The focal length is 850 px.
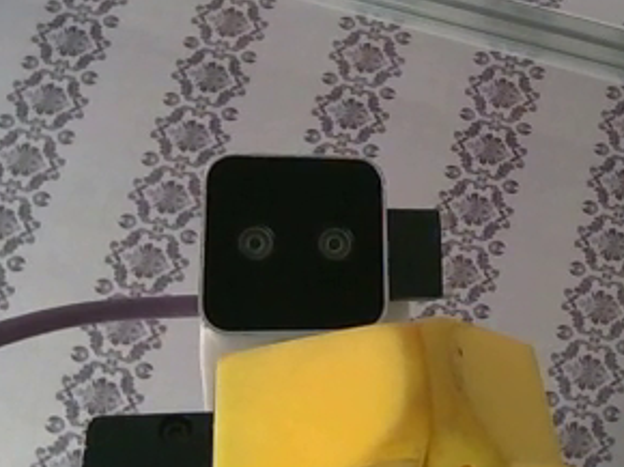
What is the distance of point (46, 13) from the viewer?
848mm

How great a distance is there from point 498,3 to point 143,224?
0.388 meters

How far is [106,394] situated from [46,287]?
11.0cm

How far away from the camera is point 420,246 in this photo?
20.7 centimetres

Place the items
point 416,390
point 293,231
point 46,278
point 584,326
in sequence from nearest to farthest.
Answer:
point 416,390 < point 293,231 < point 584,326 < point 46,278

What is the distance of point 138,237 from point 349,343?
70.7 centimetres

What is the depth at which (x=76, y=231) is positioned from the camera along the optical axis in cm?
80.2

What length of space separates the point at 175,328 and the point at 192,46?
0.874 ft

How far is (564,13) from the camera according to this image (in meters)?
0.771

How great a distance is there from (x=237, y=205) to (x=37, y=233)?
64.1 cm

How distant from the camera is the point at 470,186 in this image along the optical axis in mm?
781

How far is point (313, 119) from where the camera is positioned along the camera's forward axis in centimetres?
80.6

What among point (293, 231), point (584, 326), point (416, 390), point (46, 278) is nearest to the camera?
point (416, 390)

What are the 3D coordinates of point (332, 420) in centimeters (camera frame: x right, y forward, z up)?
(0.3, 10.4, -2.2)

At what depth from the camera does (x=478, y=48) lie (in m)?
0.807

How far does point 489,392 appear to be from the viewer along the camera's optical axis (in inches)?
4.12

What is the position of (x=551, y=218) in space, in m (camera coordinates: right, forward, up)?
(0.223, 0.767, 0.013)

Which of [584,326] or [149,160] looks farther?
[149,160]

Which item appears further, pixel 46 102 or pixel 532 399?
pixel 46 102

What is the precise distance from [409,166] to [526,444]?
69.2 centimetres

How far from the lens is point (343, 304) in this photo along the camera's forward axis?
20.0 cm

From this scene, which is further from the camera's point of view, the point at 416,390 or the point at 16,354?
the point at 16,354

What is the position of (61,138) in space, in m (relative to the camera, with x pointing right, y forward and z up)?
(-0.225, 0.821, 0.088)
